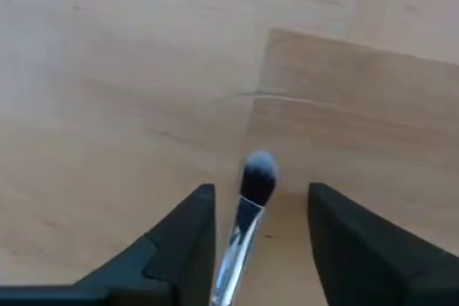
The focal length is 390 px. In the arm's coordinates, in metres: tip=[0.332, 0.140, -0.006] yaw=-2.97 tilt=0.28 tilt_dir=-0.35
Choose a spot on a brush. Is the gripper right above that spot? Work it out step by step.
Brush: at (243, 238)
Spot straight below the gripper: (271, 197)
Offset right in the picture ≈ -0.007 m
Offset up in the picture ≈ -0.014 m
Picture right, in the arm's axes = (cos(yaw), sin(yaw)) = (cos(-2.97), sin(-2.97)) = (-0.985, -0.171)
Picture up, in the arm's axes = (-sin(yaw), cos(yaw)) = (0.171, -0.985)
Move = offset right × picture right + offset up × picture up = -0.007 × (-0.985, -0.171) + (-0.014) × (0.171, -0.985) = (0.005, 0.015) m
New position = tip + move = (0.332, 0.140) + (0.005, 0.015) = (0.337, 0.155) m
Length of the move = √(0.005² + 0.015²) = 0.016 m
Lined up (within 0.02 m)? 0.016 < 0.02, so yes
